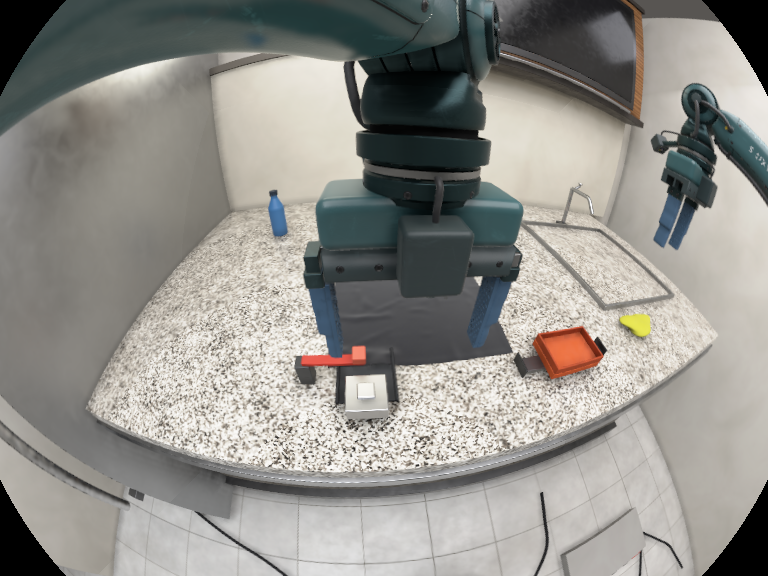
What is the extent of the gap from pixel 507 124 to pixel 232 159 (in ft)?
4.64

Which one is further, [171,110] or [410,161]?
[171,110]

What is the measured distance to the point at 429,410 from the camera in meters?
0.41

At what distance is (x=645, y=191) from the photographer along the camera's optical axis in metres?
1.04

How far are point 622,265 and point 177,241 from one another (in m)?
1.90

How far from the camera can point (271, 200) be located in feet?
2.81

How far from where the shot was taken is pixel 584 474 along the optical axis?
2.827 feet

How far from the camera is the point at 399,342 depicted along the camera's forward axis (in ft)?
1.75

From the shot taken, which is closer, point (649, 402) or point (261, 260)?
point (261, 260)

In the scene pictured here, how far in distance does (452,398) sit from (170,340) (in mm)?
683

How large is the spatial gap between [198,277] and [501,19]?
1.60m

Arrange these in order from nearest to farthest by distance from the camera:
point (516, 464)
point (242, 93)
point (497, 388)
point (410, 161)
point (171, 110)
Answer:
point (410, 161), point (497, 388), point (171, 110), point (242, 93), point (516, 464)

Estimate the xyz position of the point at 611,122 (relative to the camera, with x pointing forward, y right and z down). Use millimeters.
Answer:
(941, 1450, -1055)

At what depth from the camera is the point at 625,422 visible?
1033mm

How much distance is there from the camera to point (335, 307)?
17.7 cm

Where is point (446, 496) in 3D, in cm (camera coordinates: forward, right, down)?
(92.4, 29.7, 99.0)

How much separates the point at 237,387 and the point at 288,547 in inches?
40.08

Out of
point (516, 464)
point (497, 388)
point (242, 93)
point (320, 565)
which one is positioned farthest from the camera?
point (516, 464)

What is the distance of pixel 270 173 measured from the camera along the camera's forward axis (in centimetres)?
112.5

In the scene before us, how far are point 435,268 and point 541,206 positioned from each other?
161.0cm

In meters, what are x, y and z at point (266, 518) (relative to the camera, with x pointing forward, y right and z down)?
(0.786, -0.556, 1.090)

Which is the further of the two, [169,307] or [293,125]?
[293,125]

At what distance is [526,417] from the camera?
0.38 meters
